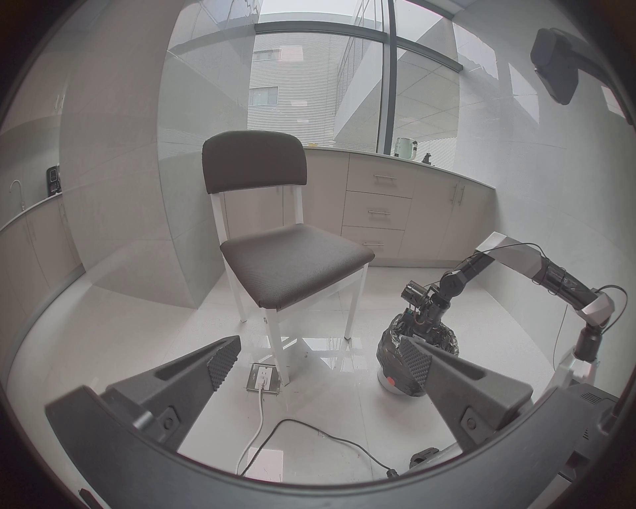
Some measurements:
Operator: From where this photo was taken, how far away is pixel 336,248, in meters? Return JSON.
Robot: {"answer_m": 0.508}
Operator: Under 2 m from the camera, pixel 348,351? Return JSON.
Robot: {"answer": true}
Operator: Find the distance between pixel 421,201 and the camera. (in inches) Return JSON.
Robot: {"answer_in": 39.4}
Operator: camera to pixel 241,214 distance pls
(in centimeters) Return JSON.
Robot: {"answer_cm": 101.7}
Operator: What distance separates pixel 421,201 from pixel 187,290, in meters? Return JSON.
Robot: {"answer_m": 1.459}
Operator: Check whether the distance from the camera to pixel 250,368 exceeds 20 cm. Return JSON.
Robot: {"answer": true}
